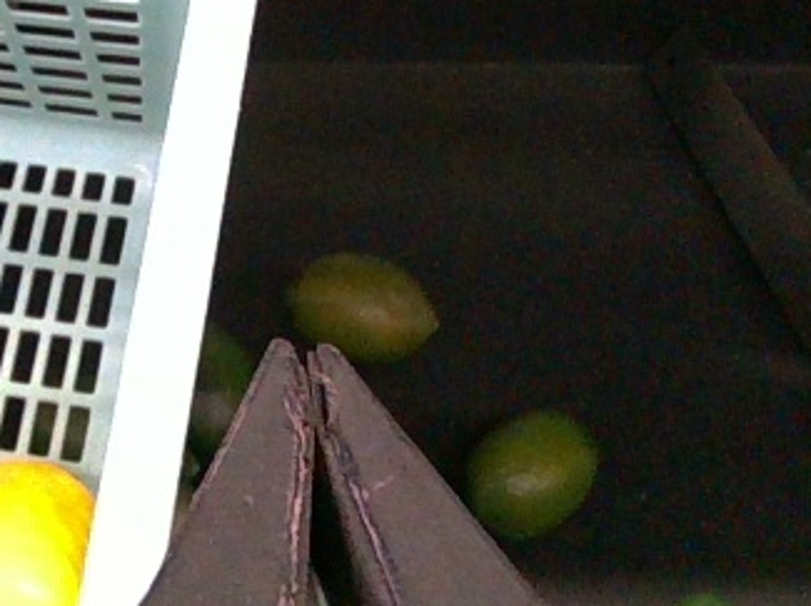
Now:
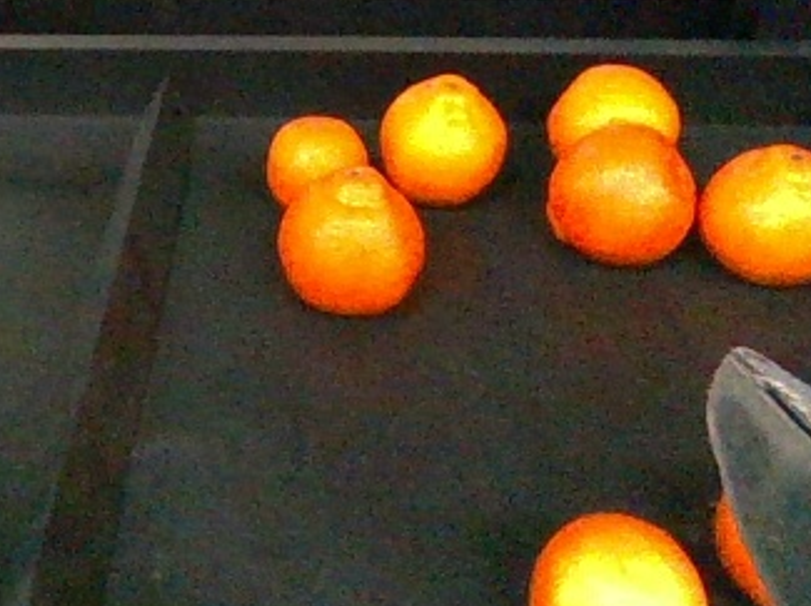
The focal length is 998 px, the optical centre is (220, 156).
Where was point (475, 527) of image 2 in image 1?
hidden
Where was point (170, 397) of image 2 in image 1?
hidden
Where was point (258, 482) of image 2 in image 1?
hidden
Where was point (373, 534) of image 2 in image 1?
hidden
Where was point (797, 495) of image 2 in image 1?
on the gripper
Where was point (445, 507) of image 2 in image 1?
hidden
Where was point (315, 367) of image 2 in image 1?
hidden
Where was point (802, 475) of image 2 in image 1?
on the gripper
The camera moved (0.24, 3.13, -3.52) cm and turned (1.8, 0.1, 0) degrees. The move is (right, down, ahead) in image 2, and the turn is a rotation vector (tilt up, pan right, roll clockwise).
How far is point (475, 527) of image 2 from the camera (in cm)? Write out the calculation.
Same point in image 1: hidden, so can't triangulate
Depth ≈ 54.9 cm
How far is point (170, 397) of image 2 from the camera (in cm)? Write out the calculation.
Same point in image 1: hidden, so can't triangulate
Depth ≈ 63.5 cm
